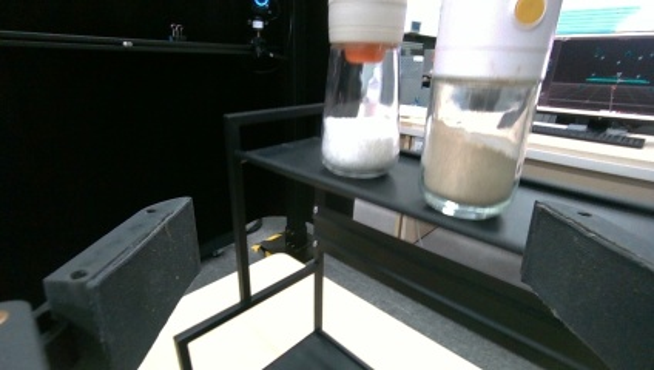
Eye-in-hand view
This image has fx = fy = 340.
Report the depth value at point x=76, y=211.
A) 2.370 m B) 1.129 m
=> B)
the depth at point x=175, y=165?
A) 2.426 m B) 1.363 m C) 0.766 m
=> B)
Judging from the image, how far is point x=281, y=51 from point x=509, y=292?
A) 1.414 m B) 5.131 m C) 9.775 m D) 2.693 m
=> A)
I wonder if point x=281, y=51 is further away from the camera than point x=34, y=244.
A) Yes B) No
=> A)
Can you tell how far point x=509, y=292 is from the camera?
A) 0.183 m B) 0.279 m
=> B)
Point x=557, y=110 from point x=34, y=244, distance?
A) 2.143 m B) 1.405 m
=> A)
